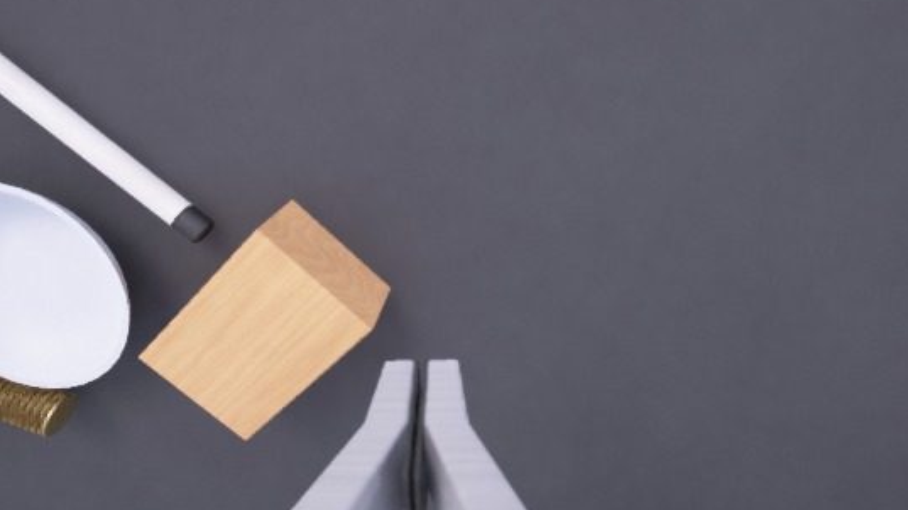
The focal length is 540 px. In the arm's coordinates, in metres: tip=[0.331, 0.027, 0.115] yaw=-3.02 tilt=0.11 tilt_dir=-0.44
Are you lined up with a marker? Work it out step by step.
Marker: pixel (82, 137)
Going straight down, the gripper lands at: (455, 253)
Error right in the image ≈ -0.135 m
Error up in the image ≈ 0.048 m
Image right, in the arm's axes = (cos(yaw), sin(yaw)) = (cos(-3.02), sin(-3.02)) = (-0.993, -0.121)
Image up, in the arm's axes = (-sin(yaw), cos(yaw)) = (0.121, -0.993)
Move = error right · image right + error up · image up = -0.135 · (-0.993, -0.121) + 0.048 · (0.121, -0.993) = (0.140, -0.031) m
Goal = tip + move = (0.331, 0.027) + (0.140, -0.031) = (0.471, -0.004) m
Distance to move = √(0.140² + (-0.031)²) = 0.143 m
Lined up (within 0.02 m)? 0.143 ≥ 0.02, so no
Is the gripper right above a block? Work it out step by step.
Block: pixel (269, 321)
Going straight down, the gripper lands at: (455, 253)
Error right in the image ≈ -0.064 m
Error up in the image ≈ -0.013 m
Image right, in the arm's axes = (cos(yaw), sin(yaw)) = (cos(-3.02), sin(-3.02)) = (-0.993, -0.121)
Image up, in the arm's axes = (-sin(yaw), cos(yaw)) = (0.121, -0.993)
Move = error right · image right + error up · image up = -0.064 · (-0.993, -0.121) + (-0.013) · (0.121, -0.993) = (0.062, 0.021) m
Goal = tip + move = (0.331, 0.027) + (0.062, 0.021) = (0.393, 0.048) m
Distance to move = √(0.062² + 0.021²) = 0.065 m
Lined up (within 0.02 m)? 0.065 ≥ 0.02, so no
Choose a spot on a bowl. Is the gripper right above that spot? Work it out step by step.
Bowl: pixel (19, 284)
Going straight down, the gripper lands at: (455, 253)
Error right in the image ≈ -0.187 m
Error up in the image ≈ -0.016 m
Image right, in the arm's axes = (cos(yaw), sin(yaw)) = (cos(-3.02), sin(-3.02)) = (-0.993, -0.121)
Image up, in the arm's axes = (-sin(yaw), cos(yaw)) = (0.121, -0.993)
Move = error right · image right + error up · image up = -0.187 · (-0.993, -0.121) + (-0.016) · (0.121, -0.993) = (0.184, 0.039) m
Goal = tip + move = (0.331, 0.027) + (0.184, 0.039) = (0.515, 0.066) m
Distance to move = √(0.184² + 0.039²) = 0.188 m
Lined up (within 0.02 m)? 0.188 ≥ 0.02, so no
